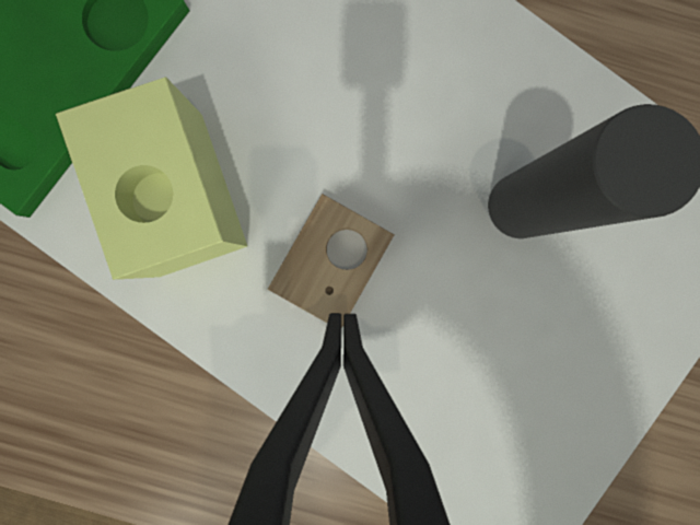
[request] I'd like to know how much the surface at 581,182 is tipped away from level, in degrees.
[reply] 90°.
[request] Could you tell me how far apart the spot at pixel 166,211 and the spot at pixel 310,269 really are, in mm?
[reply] 79 mm.
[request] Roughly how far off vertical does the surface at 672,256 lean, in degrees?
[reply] 90°.
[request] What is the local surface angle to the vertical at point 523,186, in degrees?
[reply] 0°.
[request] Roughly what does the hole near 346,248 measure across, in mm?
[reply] 24 mm.
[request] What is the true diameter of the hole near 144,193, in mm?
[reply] 27 mm.
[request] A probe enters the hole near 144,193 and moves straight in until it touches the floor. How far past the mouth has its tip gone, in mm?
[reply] 13 mm.
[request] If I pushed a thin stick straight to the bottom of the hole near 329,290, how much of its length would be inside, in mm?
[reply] 6 mm.
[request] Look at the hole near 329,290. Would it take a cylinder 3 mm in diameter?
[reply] Yes.
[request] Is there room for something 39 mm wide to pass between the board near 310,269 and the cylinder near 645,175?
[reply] Yes.
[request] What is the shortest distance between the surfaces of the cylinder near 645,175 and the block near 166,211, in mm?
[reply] 145 mm.
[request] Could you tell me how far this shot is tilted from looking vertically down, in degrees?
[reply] 1°.
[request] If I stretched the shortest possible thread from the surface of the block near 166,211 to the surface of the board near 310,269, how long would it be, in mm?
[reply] 24 mm.
